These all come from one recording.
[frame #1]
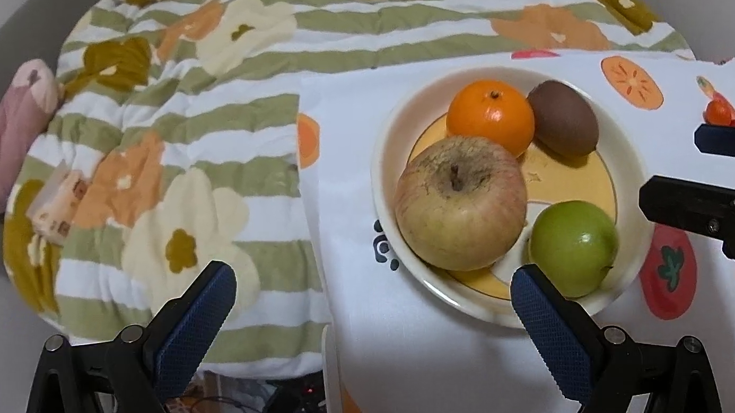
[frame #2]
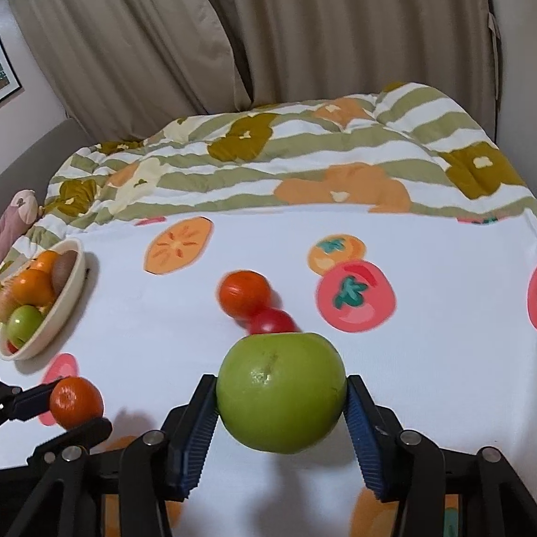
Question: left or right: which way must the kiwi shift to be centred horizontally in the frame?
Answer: right

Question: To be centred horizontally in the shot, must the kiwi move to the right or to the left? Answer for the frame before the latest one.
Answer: left

